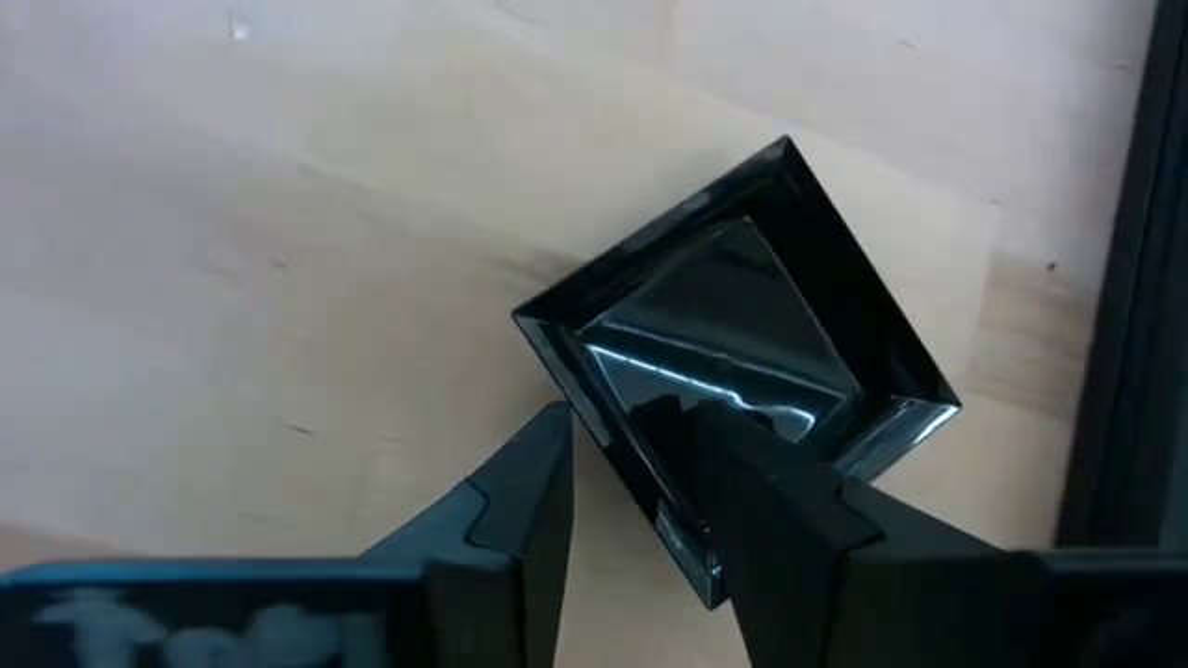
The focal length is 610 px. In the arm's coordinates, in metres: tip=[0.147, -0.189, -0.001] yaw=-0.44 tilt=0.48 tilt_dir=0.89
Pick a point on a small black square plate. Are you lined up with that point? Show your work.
Small black square plate: pixel (736, 312)
Spot straight below the gripper: (647, 431)
Error right in the picture ≈ 0.018 m
Error up in the picture ≈ 0.023 m
Picture right, in the arm's axes = (cos(yaw), sin(yaw)) = (cos(-0.44), sin(-0.44)) = (0.905, -0.426)
Picture up, in the arm's axes = (-sin(yaw), cos(yaw)) = (0.426, 0.905)
Move = error right × picture right + error up × picture up = 0.018 × (0.905, -0.426) + 0.023 × (0.426, 0.905) = (0.026, 0.013) m
Target = tip + move = (0.147, -0.189) + (0.026, 0.013) = (0.173, -0.176) m
Length of the move = √(0.026² + 0.013²) = 0.029 m
Lined up (within 0.02 m)? 0.029 ≥ 0.02, so no
